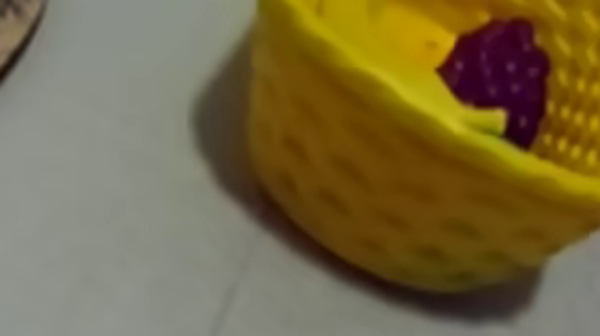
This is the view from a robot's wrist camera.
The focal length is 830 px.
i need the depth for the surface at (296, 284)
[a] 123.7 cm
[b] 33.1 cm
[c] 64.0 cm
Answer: b
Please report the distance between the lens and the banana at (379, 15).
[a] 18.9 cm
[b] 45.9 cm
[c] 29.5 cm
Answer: b
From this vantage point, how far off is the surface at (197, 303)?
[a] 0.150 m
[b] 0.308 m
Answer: b
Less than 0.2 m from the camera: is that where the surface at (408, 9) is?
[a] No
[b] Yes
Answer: a
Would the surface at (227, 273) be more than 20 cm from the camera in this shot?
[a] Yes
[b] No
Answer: a
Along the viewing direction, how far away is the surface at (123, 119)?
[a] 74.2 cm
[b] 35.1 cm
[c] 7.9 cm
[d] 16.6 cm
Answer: b
